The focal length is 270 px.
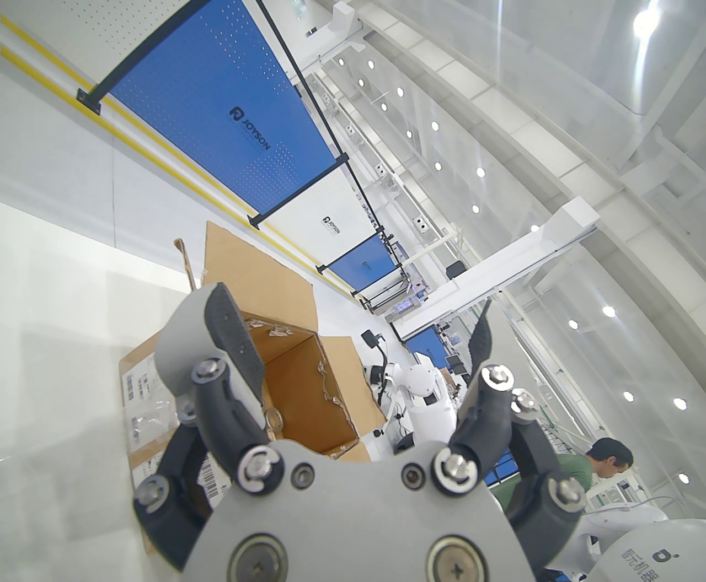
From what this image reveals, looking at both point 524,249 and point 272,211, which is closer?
point 272,211

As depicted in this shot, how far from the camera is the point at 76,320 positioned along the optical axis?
32.4cm

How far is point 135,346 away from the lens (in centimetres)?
37.9

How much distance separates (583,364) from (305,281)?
24.687ft

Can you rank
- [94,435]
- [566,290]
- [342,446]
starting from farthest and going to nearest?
[566,290] > [342,446] > [94,435]

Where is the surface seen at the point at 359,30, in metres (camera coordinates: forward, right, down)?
(6.209, 0.053, -6.531)

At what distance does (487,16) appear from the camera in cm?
434.7

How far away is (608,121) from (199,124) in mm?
5732

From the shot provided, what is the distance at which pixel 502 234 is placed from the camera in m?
6.138

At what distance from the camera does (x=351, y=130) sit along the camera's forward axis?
662.7cm

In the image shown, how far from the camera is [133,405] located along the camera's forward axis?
310 millimetres

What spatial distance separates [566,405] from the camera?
5.811m

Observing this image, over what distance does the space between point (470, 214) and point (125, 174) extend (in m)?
6.760

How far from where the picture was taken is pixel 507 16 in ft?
13.613

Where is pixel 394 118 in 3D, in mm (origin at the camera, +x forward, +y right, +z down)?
(6911, 995, -4616)

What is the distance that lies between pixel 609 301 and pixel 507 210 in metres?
2.640

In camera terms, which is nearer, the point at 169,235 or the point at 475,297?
the point at 169,235

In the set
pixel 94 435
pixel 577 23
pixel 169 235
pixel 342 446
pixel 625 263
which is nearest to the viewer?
pixel 94 435

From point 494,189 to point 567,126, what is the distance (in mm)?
1723

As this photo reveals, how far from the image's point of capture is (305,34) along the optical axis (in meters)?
5.742

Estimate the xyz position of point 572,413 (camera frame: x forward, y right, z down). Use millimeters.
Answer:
(5701, 4879, 2786)

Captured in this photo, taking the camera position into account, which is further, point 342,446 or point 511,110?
point 511,110

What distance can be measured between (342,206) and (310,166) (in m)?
0.656
